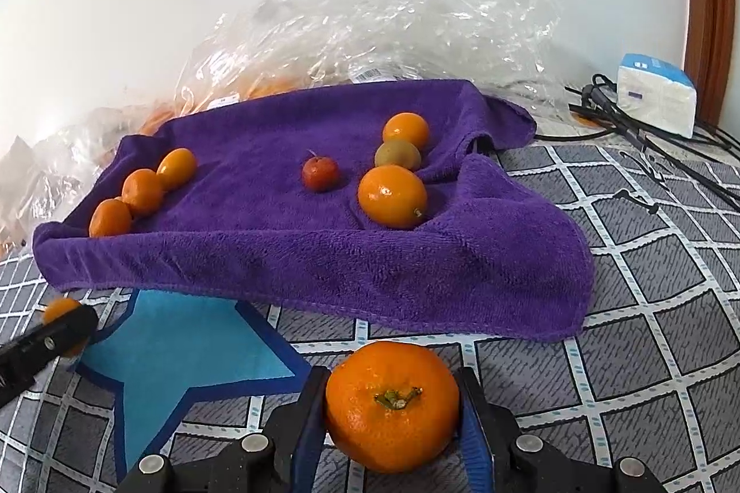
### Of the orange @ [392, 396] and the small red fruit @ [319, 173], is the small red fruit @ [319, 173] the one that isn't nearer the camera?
yes

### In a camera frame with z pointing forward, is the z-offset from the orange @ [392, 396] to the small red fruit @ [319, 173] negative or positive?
positive

